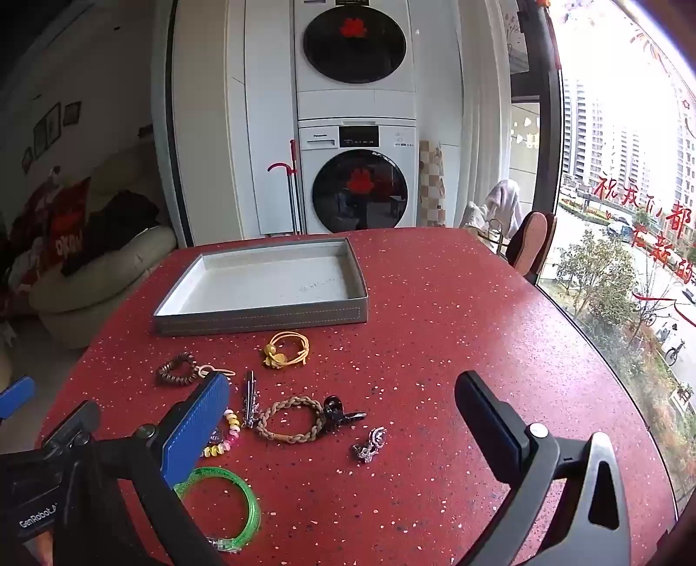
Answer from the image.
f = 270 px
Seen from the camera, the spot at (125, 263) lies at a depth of 789 mm.
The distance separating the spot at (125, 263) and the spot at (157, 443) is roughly 1090 mm.
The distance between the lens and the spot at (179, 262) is 543 mm.
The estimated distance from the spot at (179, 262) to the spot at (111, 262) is 612 mm.
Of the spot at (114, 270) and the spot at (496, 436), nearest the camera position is the spot at (496, 436).
